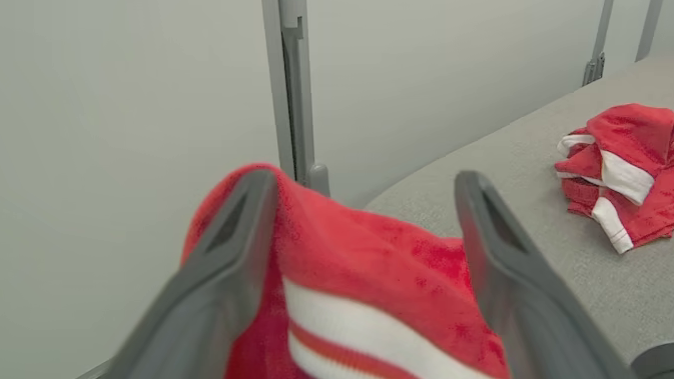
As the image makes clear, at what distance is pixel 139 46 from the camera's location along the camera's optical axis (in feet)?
1.936

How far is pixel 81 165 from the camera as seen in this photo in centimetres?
60.6

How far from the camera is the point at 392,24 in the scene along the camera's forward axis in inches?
32.47

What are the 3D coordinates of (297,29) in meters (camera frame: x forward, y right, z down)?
(0.715, -0.057, -0.238)

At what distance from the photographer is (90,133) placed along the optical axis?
59.7 cm

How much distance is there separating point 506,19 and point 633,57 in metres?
0.607

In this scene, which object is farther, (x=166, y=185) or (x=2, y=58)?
(x=166, y=185)

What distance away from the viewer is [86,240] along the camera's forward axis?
64.8cm

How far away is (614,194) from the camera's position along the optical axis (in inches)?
17.40

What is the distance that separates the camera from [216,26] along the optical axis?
641 mm

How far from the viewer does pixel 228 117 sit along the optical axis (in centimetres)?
70.9

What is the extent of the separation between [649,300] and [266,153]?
553mm

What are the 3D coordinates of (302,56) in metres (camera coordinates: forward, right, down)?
(0.742, -0.051, -0.205)

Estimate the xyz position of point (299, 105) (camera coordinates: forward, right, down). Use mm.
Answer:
(783, -58, -135)

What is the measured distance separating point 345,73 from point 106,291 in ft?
1.570

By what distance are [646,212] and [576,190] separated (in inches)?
2.68

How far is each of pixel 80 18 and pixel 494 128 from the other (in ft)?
3.088

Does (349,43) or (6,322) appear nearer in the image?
(6,322)

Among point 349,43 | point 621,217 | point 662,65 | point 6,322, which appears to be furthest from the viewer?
point 662,65

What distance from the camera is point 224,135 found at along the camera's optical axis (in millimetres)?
717

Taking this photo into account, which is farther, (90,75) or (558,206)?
(90,75)

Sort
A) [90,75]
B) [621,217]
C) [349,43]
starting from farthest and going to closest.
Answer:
[349,43] > [90,75] > [621,217]

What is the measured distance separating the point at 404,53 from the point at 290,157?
0.285m
